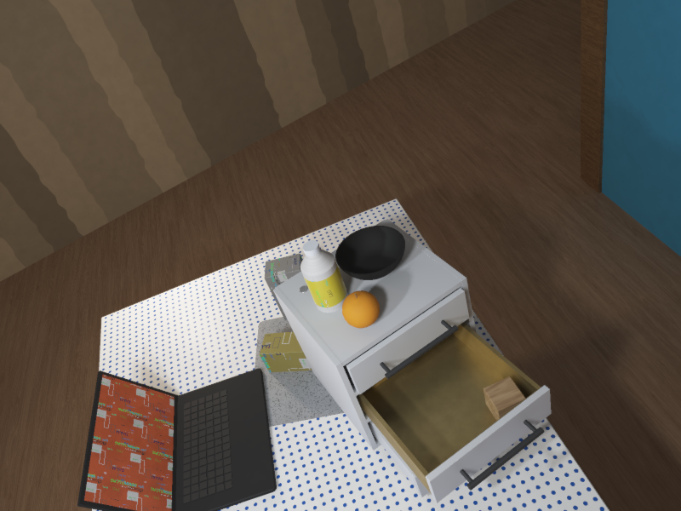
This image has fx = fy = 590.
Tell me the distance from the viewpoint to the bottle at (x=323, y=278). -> 109 cm
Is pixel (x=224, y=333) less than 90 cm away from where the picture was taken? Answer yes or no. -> No
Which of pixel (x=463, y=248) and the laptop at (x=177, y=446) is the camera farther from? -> Pixel (x=463, y=248)
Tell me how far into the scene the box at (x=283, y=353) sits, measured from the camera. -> 141 cm
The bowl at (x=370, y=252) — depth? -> 124 cm
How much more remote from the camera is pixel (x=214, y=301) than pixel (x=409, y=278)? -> 56 cm
